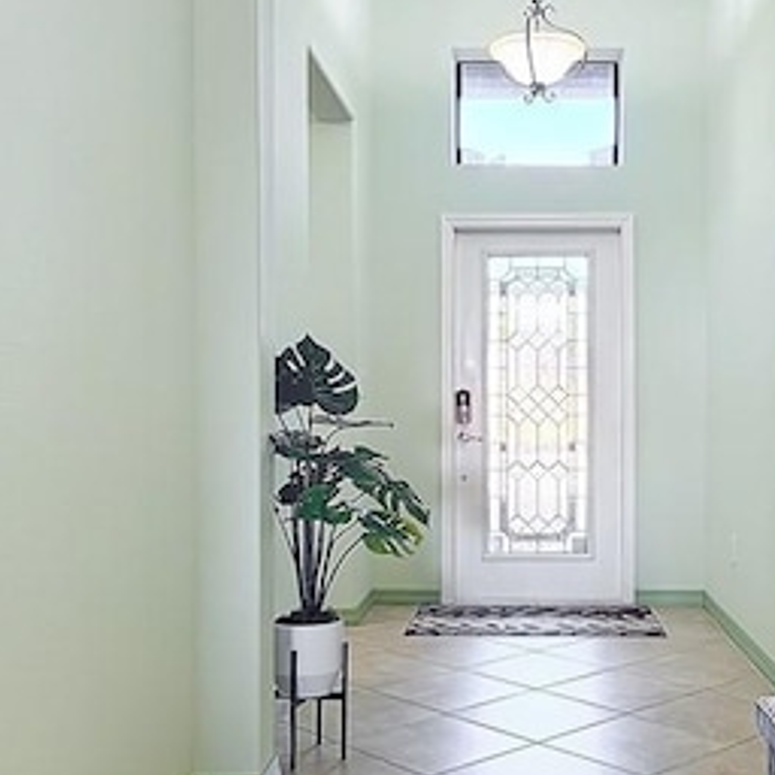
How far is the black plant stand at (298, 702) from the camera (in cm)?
315.2
